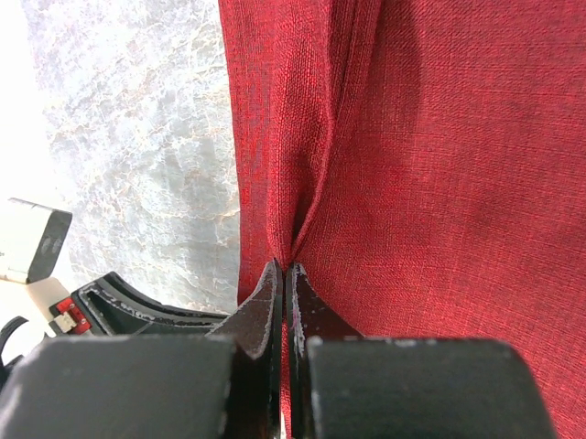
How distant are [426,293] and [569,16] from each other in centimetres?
12.1

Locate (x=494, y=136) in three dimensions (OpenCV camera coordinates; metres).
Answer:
(0.081, -0.033, 0.142)

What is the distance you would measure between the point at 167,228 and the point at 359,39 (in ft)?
0.761

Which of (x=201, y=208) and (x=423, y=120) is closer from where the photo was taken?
(x=423, y=120)

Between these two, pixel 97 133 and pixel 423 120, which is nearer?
pixel 423 120

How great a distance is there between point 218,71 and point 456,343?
0.753ft

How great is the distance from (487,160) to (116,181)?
1.054 feet

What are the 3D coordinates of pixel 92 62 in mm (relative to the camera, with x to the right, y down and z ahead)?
(-178, -141, 316)

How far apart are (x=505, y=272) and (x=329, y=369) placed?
0.500 ft

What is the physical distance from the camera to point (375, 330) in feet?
0.610

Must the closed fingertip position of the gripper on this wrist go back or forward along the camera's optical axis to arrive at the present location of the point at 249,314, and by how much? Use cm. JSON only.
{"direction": "back", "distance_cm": 5.8}

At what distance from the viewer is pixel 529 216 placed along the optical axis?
0.145m

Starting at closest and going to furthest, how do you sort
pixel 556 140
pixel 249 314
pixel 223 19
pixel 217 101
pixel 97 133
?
pixel 249 314
pixel 556 140
pixel 223 19
pixel 217 101
pixel 97 133

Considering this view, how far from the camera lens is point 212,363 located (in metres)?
0.033

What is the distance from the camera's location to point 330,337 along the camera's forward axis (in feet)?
0.248

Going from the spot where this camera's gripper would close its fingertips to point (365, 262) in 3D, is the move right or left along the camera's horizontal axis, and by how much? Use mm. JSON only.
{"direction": "right", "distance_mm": 39}

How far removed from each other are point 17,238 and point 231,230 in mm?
125

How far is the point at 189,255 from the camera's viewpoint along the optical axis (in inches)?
11.93

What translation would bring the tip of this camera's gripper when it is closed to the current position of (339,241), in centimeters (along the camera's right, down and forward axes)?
(2.5, -1.0, 2.5)

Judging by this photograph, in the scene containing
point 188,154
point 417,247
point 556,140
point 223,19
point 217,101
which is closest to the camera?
point 556,140

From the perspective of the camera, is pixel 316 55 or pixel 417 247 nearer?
pixel 316 55

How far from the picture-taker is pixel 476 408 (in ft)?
0.100

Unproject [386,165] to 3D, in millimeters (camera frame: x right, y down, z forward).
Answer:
(43, -25, 163)

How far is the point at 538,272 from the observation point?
148 mm

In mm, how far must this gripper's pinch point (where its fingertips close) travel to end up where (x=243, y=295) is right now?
124

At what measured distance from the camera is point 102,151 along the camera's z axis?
348mm

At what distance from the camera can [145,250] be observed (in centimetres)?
34.7
